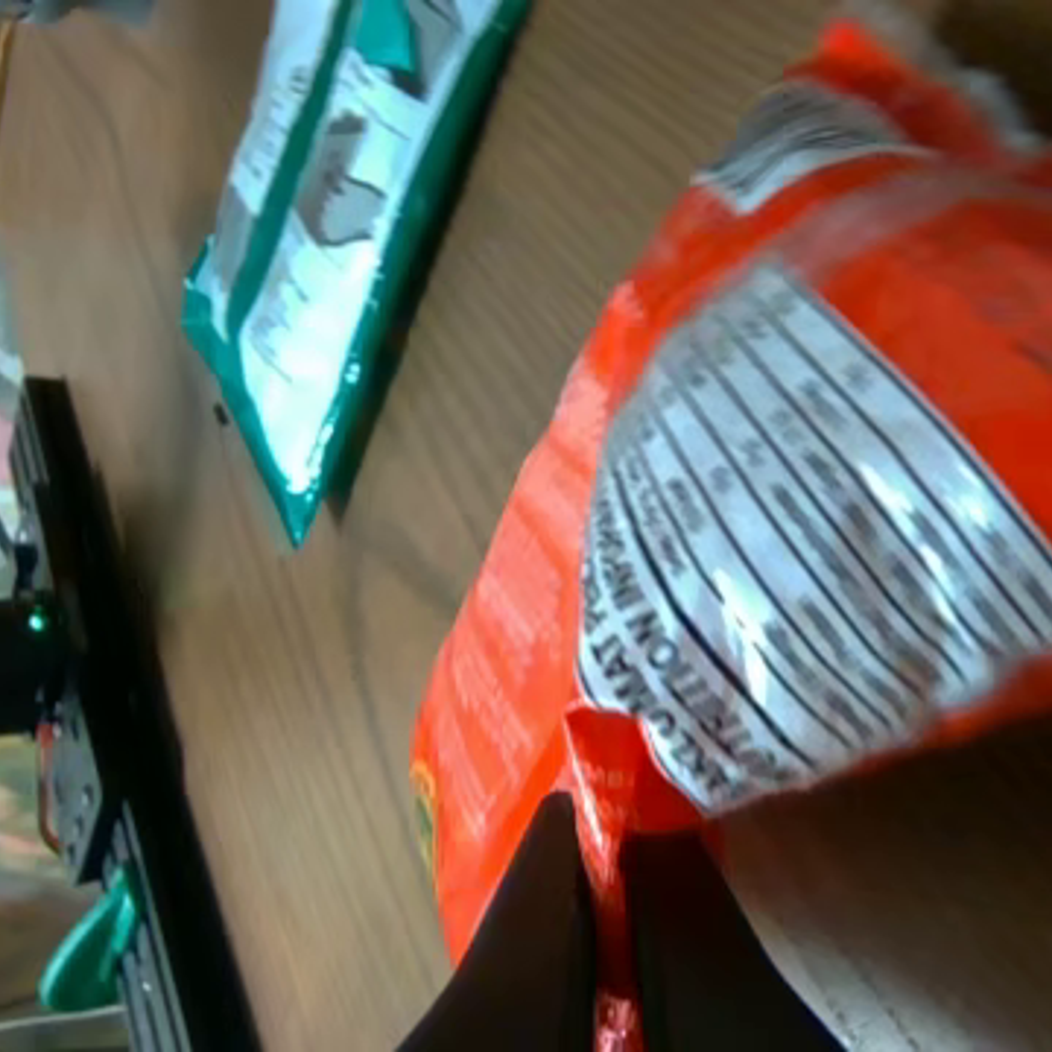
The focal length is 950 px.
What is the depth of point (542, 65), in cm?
21.1
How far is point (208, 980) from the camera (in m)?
0.33
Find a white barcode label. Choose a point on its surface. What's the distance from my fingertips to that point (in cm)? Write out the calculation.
Where the fingertips would meet: at (585, 870), depth: about 9.5 cm
White barcode label: at (825, 580), depth: about 6.6 cm
Forward = object depth - fingertip depth = 6.6 - 9.5 = -2.9 cm
Right of the fingertips: about 1.7 cm
Down from the fingertips: about -3.1 cm
Distance = sqrt(forward^2 + right^2 + down^2) = sqrt((-2.9)^2 + 1.7^2 + (-3.1)^2) = 4.6 cm
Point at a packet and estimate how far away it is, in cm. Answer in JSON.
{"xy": [378, 74], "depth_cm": 23.5}
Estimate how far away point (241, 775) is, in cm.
32.9
